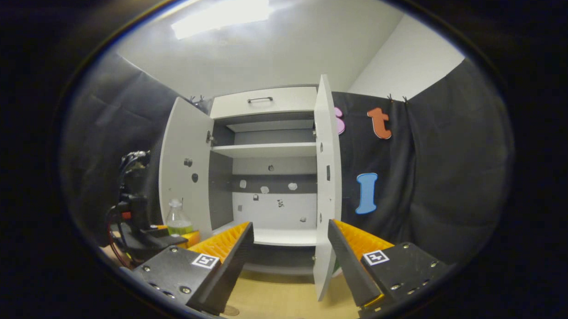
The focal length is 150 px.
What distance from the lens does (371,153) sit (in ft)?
2.995

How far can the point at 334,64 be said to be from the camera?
69.79 inches

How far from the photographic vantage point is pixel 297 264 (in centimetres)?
63.3

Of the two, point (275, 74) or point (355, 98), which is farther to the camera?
point (275, 74)

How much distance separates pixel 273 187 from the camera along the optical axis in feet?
2.779

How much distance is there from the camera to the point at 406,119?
0.912m

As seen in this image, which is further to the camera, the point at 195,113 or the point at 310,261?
the point at 310,261

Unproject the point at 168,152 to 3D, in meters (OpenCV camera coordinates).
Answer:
(-0.366, -0.026, 0.361)

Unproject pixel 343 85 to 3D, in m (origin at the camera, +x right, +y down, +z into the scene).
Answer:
(1.098, -1.599, 2.280)

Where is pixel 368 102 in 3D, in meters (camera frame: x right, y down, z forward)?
(0.689, -0.534, 0.986)

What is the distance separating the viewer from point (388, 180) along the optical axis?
2.876ft

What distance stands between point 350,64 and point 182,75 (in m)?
2.743

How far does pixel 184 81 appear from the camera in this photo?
176.7cm

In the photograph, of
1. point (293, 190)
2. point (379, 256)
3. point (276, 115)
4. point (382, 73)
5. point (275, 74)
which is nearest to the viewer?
point (379, 256)

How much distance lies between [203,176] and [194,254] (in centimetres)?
56.9

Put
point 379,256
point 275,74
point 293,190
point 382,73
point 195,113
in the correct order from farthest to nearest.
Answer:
1. point 275,74
2. point 382,73
3. point 293,190
4. point 195,113
5. point 379,256

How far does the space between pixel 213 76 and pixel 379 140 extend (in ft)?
8.277

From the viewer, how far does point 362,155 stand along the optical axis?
91.7 centimetres

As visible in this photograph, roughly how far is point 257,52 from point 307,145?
1.928 m

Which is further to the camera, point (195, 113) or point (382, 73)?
point (382, 73)

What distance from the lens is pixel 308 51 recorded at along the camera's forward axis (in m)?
1.529

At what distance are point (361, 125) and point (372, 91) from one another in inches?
49.67

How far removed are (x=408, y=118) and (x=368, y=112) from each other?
0.435 meters
